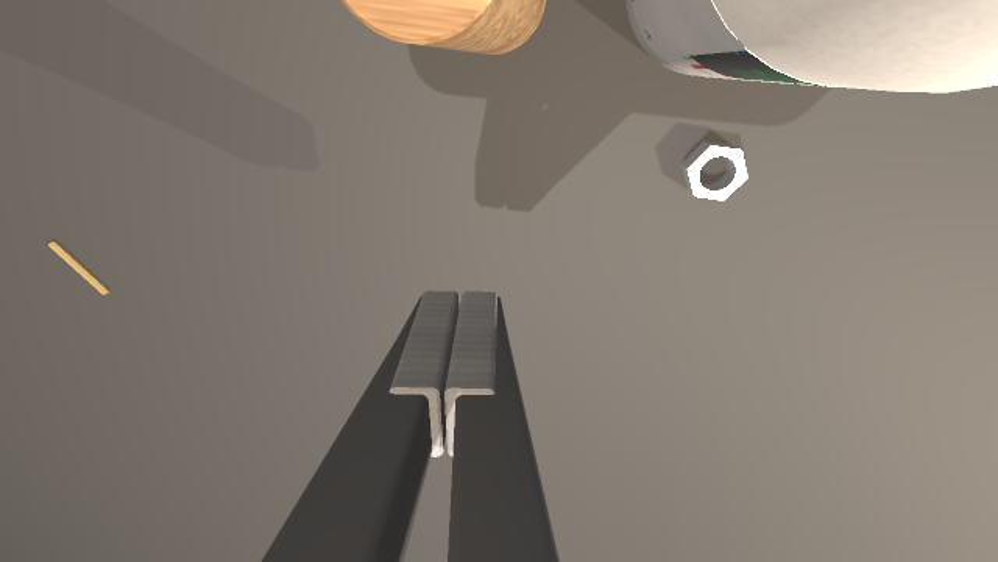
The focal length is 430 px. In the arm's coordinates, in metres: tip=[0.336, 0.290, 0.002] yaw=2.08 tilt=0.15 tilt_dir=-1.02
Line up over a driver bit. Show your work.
Driver bit: pixel (78, 267)
Where the gripper would land: (496, 241)
Error right in the image ≈ -0.201 m
Error up in the image ≈ -0.028 m
Image right, in the arm's axes = (cos(yaw), sin(yaw)) = (cos(2.08), sin(2.08)) = (-0.487, 0.873)
Image up, in the arm's axes = (-sin(yaw), cos(yaw)) = (-0.873, -0.487)
Move = error right × image right + error up × image up = -0.201 × (-0.487, 0.873) + (-0.028) × (-0.873, -0.487) = (0.122, -0.162) m
Goal = tip + move = (0.336, 0.290) + (0.122, -0.162) = (0.458, 0.128) m
Length of the move = √(0.122² + (-0.162)²) = 0.203 m
Already lined up (within 0.02 m)? 0.203 ≥ 0.02, so no
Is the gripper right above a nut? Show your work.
Nut: pixel (725, 181)
Where the gripper would land: (496, 241)
Error right in the image ≈ 0.074 m
Error up in the image ≈ 0.028 m
Image right, in the arm's axes = (cos(yaw), sin(yaw)) = (cos(2.08), sin(2.08)) = (-0.487, 0.873)
Image up, in the arm's axes = (-sin(yaw), cos(yaw)) = (-0.873, -0.487)
Move = error right × image right + error up × image up = 0.074 × (-0.487, 0.873) + 0.028 × (-0.873, -0.487) = (-0.060, 0.051) m
Goal = tip + move = (0.336, 0.290) + (-0.060, 0.051) = (0.276, 0.341) m
Length of the move = √((-0.060)² + 0.051²) = 0.079 m
Lined up (within 0.02 m)? 0.079 ≥ 0.02, so no
